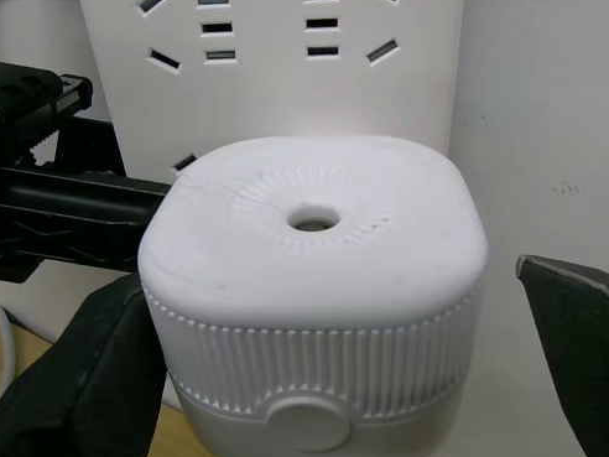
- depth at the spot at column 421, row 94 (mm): 118
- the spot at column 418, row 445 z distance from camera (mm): 78
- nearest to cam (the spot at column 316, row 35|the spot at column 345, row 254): spot at column 345, row 254
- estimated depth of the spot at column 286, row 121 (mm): 122
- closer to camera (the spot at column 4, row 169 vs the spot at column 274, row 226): spot at column 274, row 226
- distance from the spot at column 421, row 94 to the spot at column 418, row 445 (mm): 80
